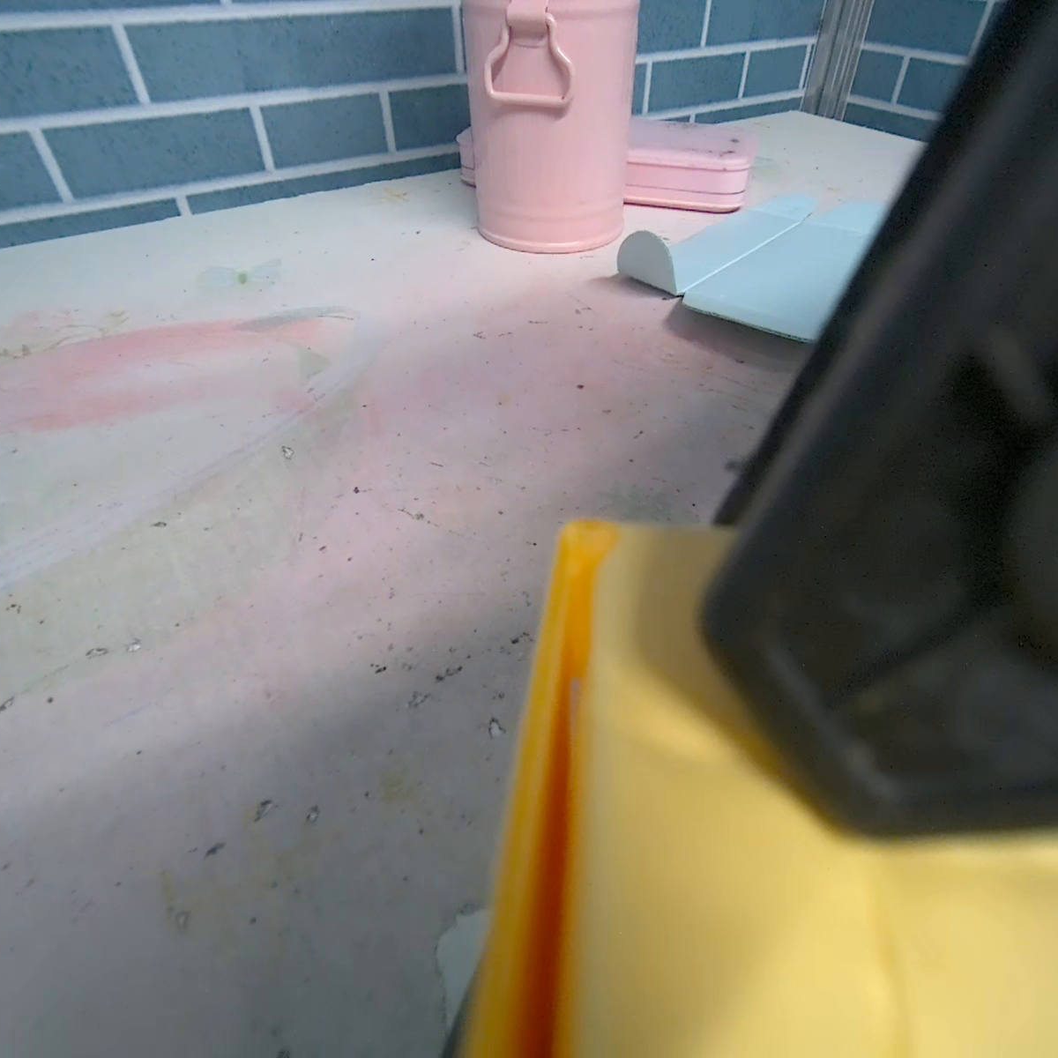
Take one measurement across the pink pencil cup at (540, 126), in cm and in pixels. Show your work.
True size ≈ 8.5 cm
Edges: (473, 126), (628, 126)
Apparent size = 628 - 473 = 155 px
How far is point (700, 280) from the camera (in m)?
0.319
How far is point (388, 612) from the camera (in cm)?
17.0
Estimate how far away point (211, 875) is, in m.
0.123
